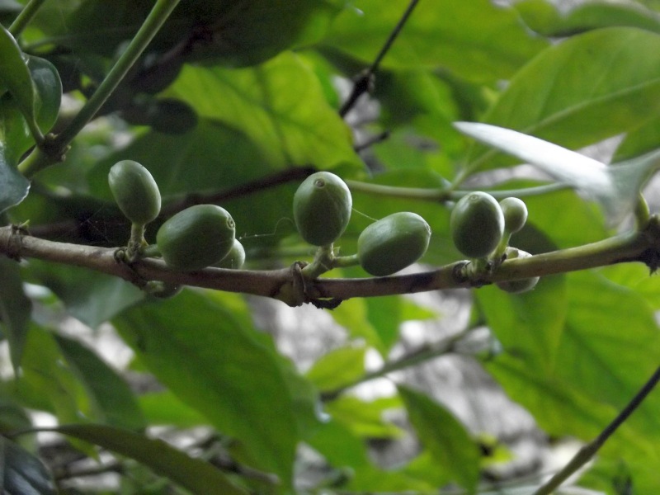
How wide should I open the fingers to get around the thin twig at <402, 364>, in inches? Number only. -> 0.2
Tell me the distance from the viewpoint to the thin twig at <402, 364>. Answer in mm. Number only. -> 375
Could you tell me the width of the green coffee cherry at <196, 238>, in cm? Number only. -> 1.1
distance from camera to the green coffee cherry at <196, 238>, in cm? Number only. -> 19.2
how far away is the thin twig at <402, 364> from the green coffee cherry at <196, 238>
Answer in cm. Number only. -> 19.6
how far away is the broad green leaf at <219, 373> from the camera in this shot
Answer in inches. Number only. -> 11.3
